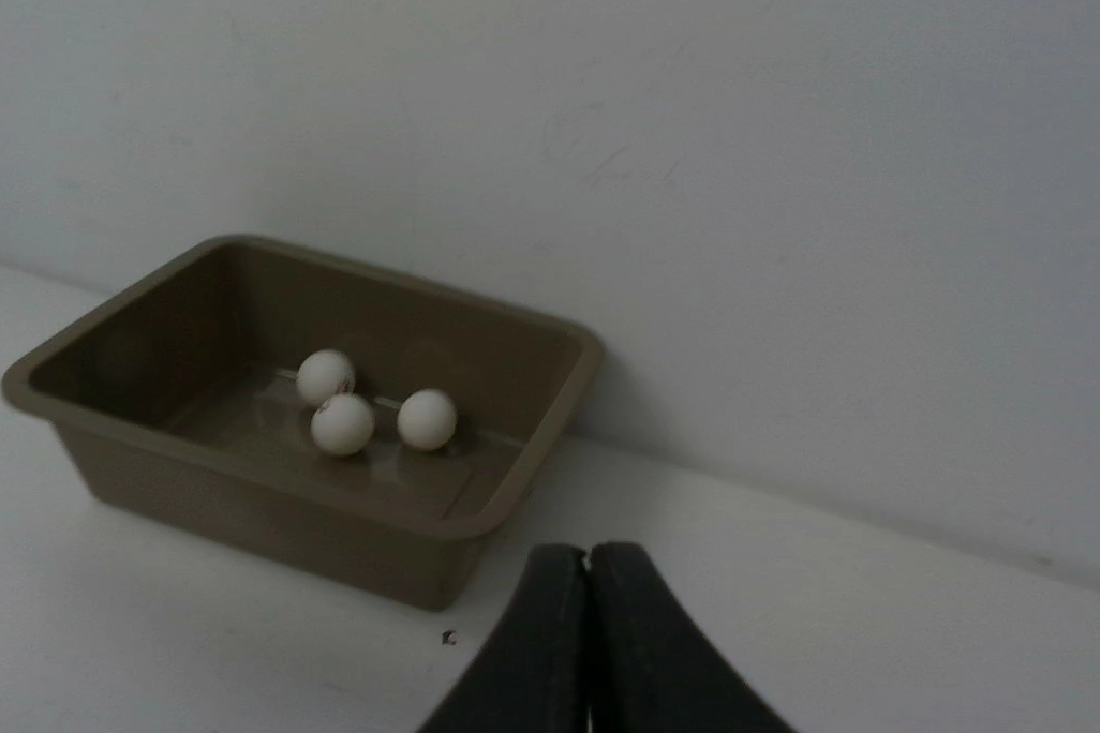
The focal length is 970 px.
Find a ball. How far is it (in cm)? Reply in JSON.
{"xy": [429, 407], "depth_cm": 66.2}
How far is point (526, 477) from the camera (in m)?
0.53
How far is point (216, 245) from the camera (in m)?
0.70
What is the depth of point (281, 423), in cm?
68.8
